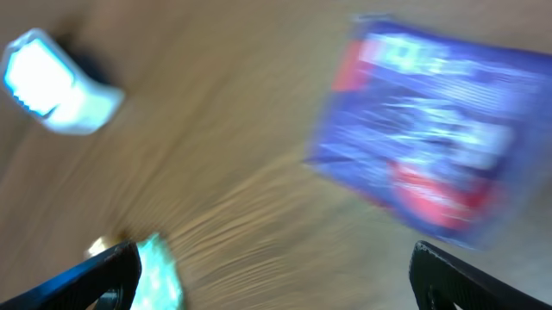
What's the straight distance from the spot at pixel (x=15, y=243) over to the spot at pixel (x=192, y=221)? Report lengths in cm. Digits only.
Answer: 65.5
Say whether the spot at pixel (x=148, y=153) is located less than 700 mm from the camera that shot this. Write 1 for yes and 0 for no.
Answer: 1
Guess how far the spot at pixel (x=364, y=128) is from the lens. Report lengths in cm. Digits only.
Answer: 24.3
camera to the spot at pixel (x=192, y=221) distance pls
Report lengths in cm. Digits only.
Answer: 37.5
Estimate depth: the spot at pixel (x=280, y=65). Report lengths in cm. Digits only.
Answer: 28.7
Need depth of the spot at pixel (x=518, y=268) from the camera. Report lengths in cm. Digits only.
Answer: 20.7
